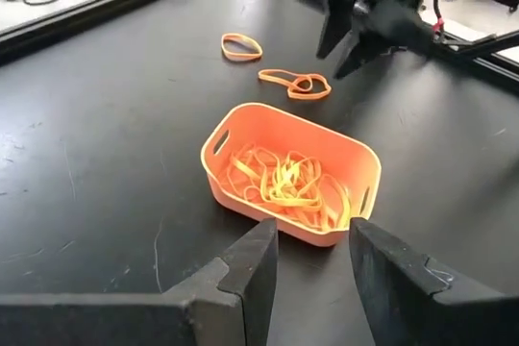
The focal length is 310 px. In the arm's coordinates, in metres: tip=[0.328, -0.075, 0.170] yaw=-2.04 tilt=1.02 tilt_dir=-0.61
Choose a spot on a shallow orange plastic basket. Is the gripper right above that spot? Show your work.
Shallow orange plastic basket: pixel (259, 124)
Spot straight below the gripper: (251, 331)
Offset right in the picture ≈ -0.010 m (measured in the arm's xy plane; from this camera angle, the point appears right of the landing spot)
Offset up in the picture ≈ 0.188 m
Picture right, in the arm's axes = (cos(yaw), sin(yaw)) = (cos(-2.04), sin(-2.04)) = (-0.452, -0.892)
Picture up, in the arm's axes = (-sin(yaw), cos(yaw)) = (0.892, -0.452)
Move = offset right · picture right + offset up · picture up = -0.010 · (-0.452, -0.892) + 0.188 · (0.892, -0.452) = (0.172, -0.076) m
Target = tip + move = (0.328, -0.075) + (0.172, -0.076) = (0.500, -0.151) m
Distance to move = √(0.172² + (-0.076)²) = 0.188 m
Lined up (within 0.02 m)? 0.188 ≥ 0.02, so no
